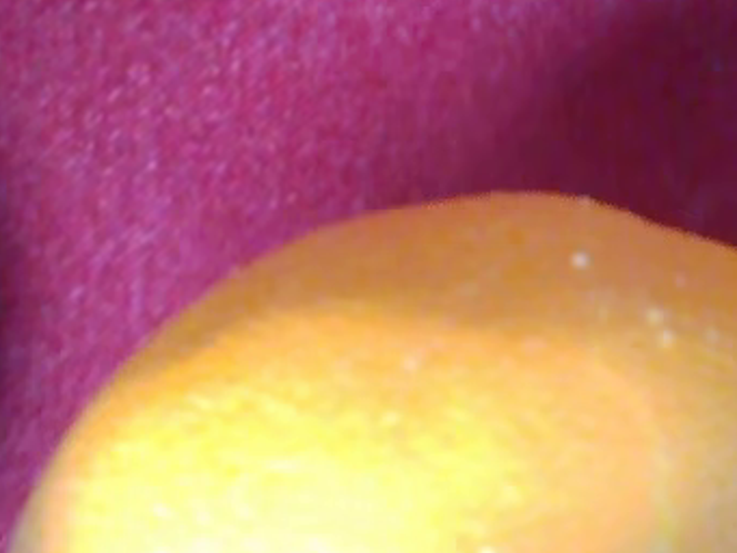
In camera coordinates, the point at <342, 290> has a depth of 8.3 cm.
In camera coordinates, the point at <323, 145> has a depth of 17.1 cm.
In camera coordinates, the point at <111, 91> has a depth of 17.2 cm.
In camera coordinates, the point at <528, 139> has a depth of 16.8 cm.
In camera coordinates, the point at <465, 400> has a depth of 7.4 cm.
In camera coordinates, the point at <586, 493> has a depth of 7.1 cm.
